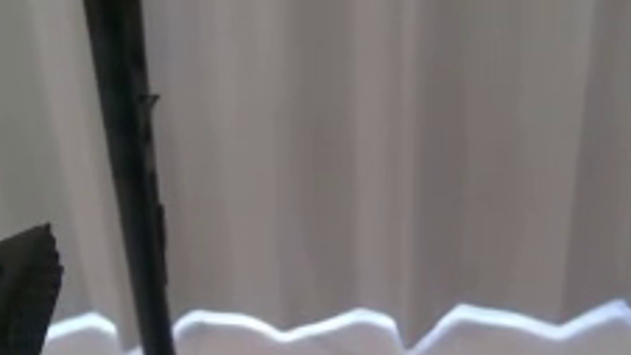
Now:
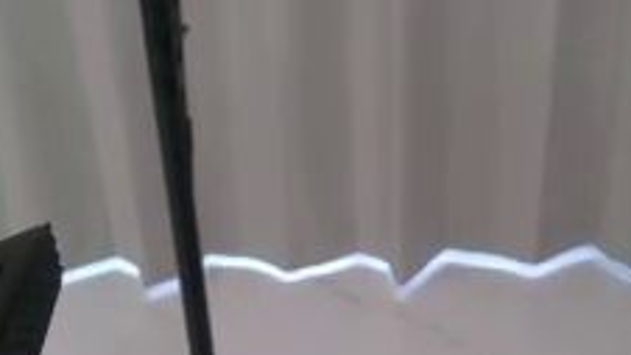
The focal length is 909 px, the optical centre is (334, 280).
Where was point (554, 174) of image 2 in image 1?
[583, 225]
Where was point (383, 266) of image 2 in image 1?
[389, 325]
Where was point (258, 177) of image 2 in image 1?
[251, 226]
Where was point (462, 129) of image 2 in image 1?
[480, 175]
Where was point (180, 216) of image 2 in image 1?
[147, 326]
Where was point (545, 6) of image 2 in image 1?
[578, 40]
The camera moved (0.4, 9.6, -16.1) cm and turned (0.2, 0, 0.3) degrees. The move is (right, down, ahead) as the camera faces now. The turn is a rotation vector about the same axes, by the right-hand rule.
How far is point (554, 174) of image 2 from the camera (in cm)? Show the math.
In image 1: (583, 225)
Lens distortion: small
With the camera's turn undone = (583, 225) rotated by (-0.2, 0, -0.3) degrees = (583, 227)
Parallax in y = 227 − 174 = 53 px
Pixels from centre = 227 − 280 = -53 px
Depth = (focal length × move down − pixels from centre × move ahead) ÷ parallax = (909 × 9.6 − (-53) × (-16.1)) ÷ 53 = (8726.4 − 853.3) ÷ 53 = 7873.1 ÷ 53 = 148.5 cm
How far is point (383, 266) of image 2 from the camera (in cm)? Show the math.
In image 1: (389, 325)
Lens distortion: small
With the camera's turn undone = (389, 325) rotated by (-0.2, 0, -0.3) degrees = (389, 328)
Parallax in y = 328 − 266 = 62 px
Pixels from centre = 328 − 280 = 48 px
Depth = (focal length × move down − pixels from centre × move ahead) ÷ parallax = (909 × 9.6 − 48 × (-16.1)) ÷ 62 = (8726.4 − (-772.8)) ÷ 62 = 9499.2 ÷ 62 = 153.2 cm
